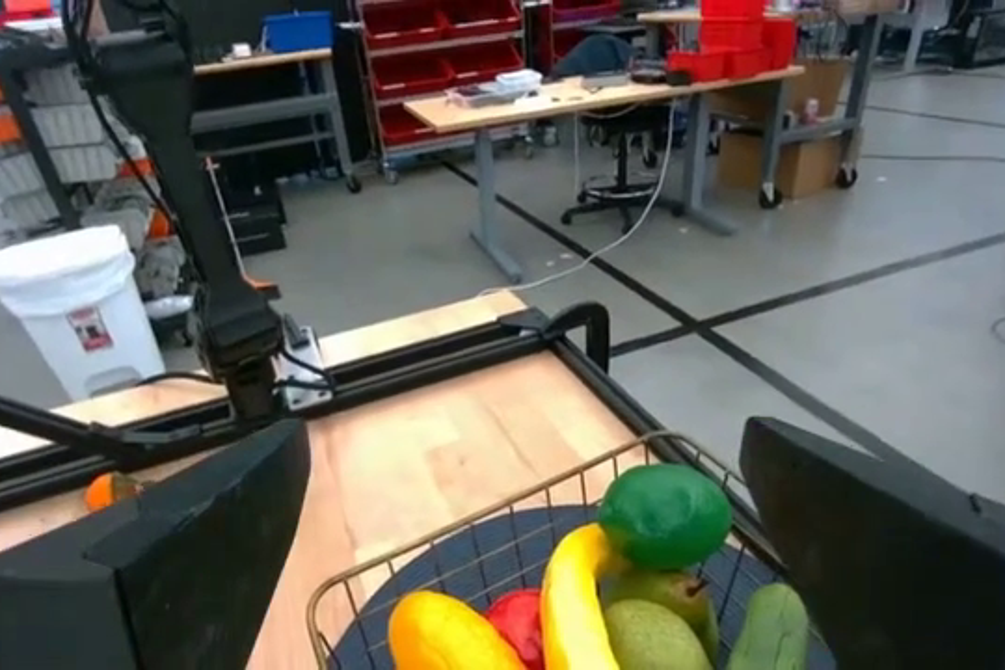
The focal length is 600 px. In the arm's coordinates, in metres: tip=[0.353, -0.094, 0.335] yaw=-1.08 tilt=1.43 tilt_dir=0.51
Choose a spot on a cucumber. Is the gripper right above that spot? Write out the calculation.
Cucumber: pixel (771, 643)
Going straight down, the gripper lands: below the image
Offset right in the image ≈ 0.123 m
Offset up in the image ≈ 0.111 m
Image right, in the arm's axes = (cos(yaw), sin(yaw)) = (cos(-1.08), sin(-1.08)) = (0.471, -0.882)
Image up, in the arm's axes = (-sin(yaw), cos(yaw)) = (0.882, 0.471)
Move = offset right × image right + offset up × image up = 0.123 × (0.471, -0.882) + 0.111 × (0.882, 0.471) = (0.156, -0.056) m
Goal = tip + move = (0.353, -0.094) + (0.156, -0.056) = (0.509, -0.150) m
Distance to move = √(0.156² + (-0.056)²) = 0.166 m
Lined up (within 0.02 m)? 0.166 ≥ 0.02, so no
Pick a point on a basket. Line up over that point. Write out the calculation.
Basket: pixel (449, 559)
Going straight down, the gripper lands: below the image
Offset right in the image ≈ -0.065 m
Offset up in the image ≈ 0.266 m
Image right, in the arm's axes = (cos(yaw), sin(yaw)) = (cos(-1.08), sin(-1.08)) = (0.471, -0.882)
Image up, in the arm's axes = (-sin(yaw), cos(yaw)) = (0.882, 0.471)
Move = offset right × image right + offset up × image up = -0.065 × (0.471, -0.882) + 0.266 × (0.882, 0.471) = (0.204, 0.183) m
Goal = tip + move = (0.353, -0.094) + (0.204, 0.183) = (0.557, 0.089) m
Distance to move = √(0.204² + 0.183²) = 0.274 m
Lined up to begin with (within 0.02 m)? 0.274 ≥ 0.02, so no
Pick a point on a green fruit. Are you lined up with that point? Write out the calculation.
Green fruit: pixel (663, 509)
Going straight down, the gripper lands: below the image
Offset right in the image ≈ 0.085 m
Offset up in the image ≈ 0.182 m
Image right, in the arm's axes = (cos(yaw), sin(yaw)) = (cos(-1.08), sin(-1.08)) = (0.471, -0.882)
Image up, in the arm's axes = (-sin(yaw), cos(yaw)) = (0.882, 0.471)
Move = offset right × image right + offset up × image up = 0.085 × (0.471, -0.882) + 0.182 × (0.882, 0.471) = (0.201, 0.011) m
Goal = tip + move = (0.353, -0.094) + (0.201, 0.011) = (0.554, -0.083) m
Distance to move = √(0.201² + 0.011²) = 0.201 m
Lined up (within 0.02 m)? 0.201 ≥ 0.02, so no
